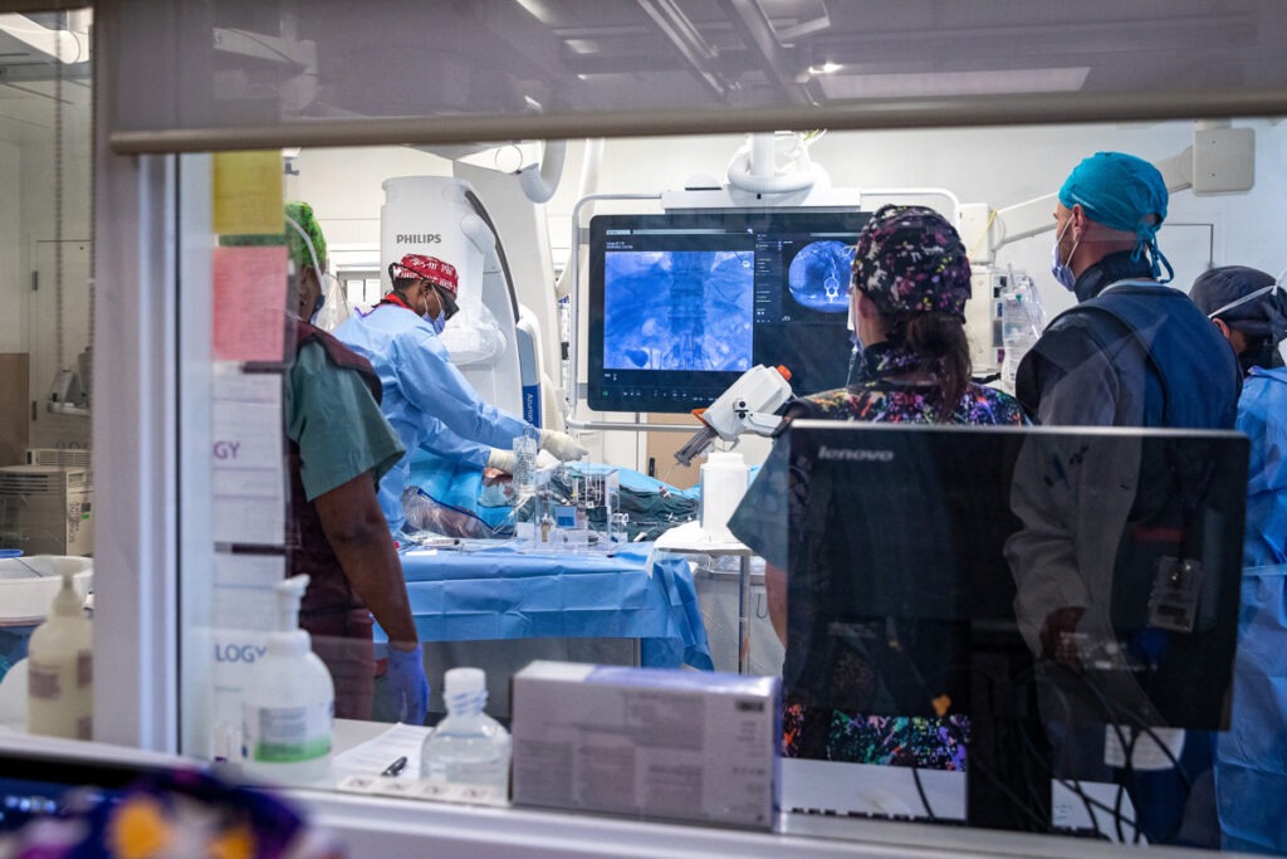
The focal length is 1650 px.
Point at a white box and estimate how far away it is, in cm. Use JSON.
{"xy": [647, 743], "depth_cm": 165.6}
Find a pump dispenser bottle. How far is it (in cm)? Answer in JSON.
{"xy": [288, 702], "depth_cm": 172.1}
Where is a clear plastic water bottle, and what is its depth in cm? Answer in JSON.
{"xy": [468, 738], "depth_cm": 177.9}
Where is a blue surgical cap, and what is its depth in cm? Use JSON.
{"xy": [1121, 199], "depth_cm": 242.6}
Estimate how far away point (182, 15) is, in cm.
174.2
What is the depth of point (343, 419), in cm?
228.9
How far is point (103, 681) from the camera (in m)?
1.794
